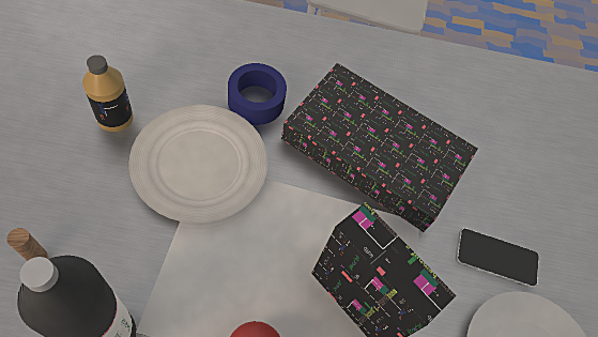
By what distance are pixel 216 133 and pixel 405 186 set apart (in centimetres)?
35.8

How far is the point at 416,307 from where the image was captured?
23.78 inches

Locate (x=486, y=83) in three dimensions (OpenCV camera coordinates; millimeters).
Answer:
(404, -182, 1082)

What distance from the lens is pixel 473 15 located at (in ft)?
8.42

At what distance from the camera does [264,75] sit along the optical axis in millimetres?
965

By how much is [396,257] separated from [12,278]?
58.4 centimetres

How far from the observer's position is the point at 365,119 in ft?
3.02

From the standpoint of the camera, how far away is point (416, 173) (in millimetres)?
878

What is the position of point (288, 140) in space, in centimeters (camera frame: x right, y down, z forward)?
(-2.0, -5.2, 93.2)

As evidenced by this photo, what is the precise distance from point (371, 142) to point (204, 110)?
31.7cm

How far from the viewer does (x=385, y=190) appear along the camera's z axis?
86.2 cm

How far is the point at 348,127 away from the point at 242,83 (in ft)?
0.75

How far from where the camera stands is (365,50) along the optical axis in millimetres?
1083

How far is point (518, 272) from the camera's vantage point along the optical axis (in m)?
0.86
